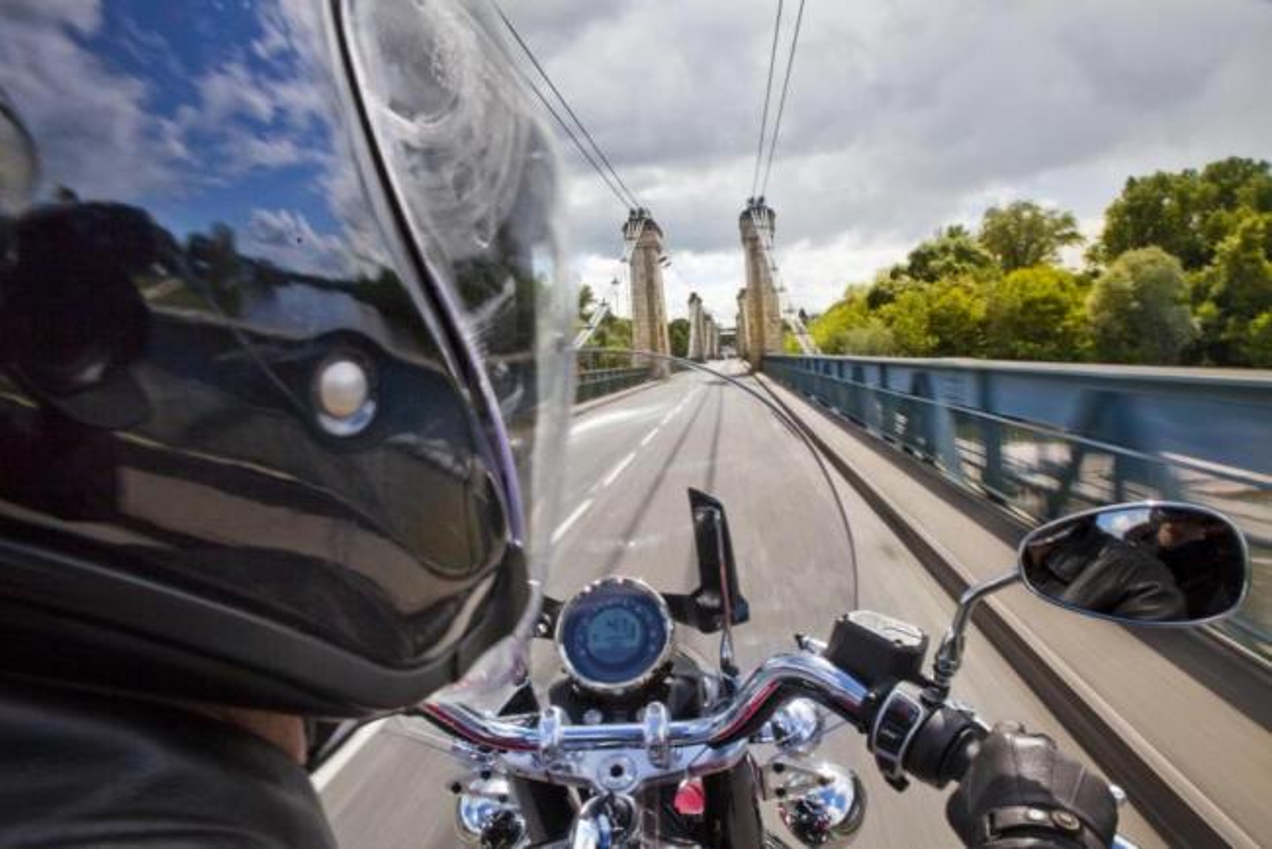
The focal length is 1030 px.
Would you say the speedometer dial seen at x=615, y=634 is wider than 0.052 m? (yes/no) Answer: Yes
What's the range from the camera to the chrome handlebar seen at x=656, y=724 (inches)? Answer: 36.7 in
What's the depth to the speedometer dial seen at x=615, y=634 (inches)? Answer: 42.2 in
